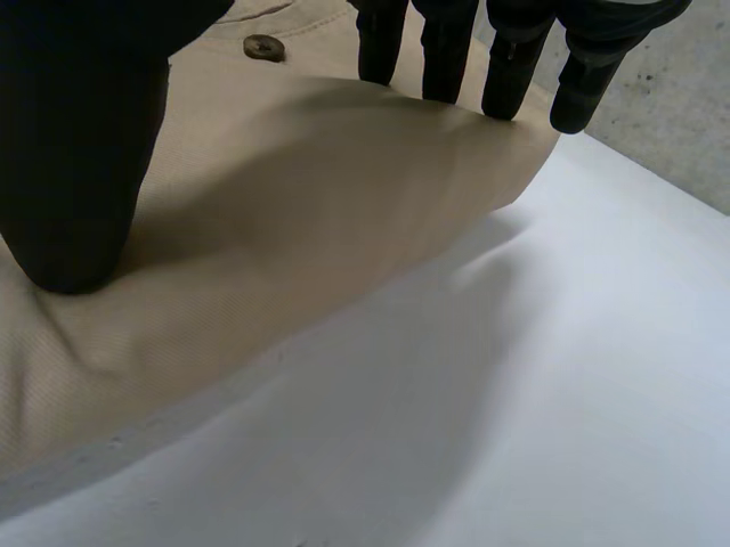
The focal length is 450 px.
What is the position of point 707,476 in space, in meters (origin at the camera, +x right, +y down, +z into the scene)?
(0.114, 0.068, 0.147)

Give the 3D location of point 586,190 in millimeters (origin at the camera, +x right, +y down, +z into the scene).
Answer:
(172, -60, 340)

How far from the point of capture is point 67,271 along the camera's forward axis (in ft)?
0.275

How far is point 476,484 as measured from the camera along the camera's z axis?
11.5cm

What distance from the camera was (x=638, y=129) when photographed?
0.498 metres

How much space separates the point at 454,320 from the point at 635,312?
113 mm

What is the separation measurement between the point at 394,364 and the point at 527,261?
4.38 inches

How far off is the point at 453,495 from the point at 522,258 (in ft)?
0.441

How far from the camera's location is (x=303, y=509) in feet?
0.314

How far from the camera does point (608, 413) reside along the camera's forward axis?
0.153 metres

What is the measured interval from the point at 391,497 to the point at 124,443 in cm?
6.0

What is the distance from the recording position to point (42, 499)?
0.082 metres

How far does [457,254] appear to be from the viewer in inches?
7.78

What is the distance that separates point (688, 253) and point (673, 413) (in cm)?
20.0

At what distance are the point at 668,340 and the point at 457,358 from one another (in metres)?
0.126

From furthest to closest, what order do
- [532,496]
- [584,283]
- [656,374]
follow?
[584,283] > [656,374] > [532,496]

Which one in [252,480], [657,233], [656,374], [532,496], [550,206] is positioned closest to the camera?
[252,480]

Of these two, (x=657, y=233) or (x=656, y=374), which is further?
(x=657, y=233)

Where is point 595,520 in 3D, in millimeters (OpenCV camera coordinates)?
(63, 67, 119)

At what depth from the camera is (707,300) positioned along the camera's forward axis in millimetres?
261

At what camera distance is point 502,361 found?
154 millimetres

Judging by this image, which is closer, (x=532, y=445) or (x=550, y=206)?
(x=532, y=445)

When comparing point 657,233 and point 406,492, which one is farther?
point 657,233
